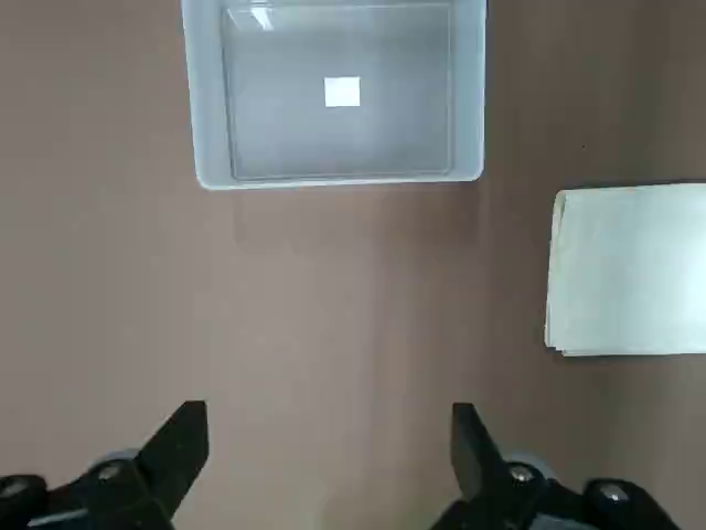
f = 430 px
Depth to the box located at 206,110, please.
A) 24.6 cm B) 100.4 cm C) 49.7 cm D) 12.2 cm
C)

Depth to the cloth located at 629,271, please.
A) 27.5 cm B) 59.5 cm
B)

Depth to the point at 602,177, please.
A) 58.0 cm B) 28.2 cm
A)

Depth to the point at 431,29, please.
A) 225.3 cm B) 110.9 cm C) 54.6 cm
C)

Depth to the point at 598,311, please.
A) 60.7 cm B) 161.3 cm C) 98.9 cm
A)

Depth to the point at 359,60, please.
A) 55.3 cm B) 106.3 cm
A)

